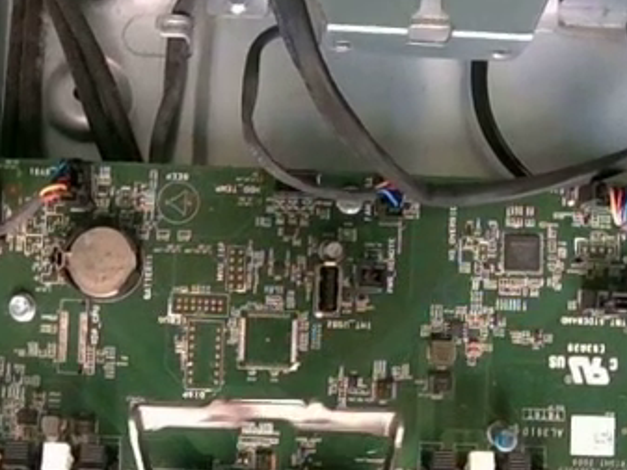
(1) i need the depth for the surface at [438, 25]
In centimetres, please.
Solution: 14.1 centimetres
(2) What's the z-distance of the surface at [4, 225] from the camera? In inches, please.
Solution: 7.9 inches
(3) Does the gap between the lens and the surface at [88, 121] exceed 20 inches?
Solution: No
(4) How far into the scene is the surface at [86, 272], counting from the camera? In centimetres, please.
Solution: 20.8 centimetres
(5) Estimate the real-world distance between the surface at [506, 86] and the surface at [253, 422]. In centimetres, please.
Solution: 13.2 centimetres
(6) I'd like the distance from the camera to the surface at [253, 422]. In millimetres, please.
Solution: 209 millimetres
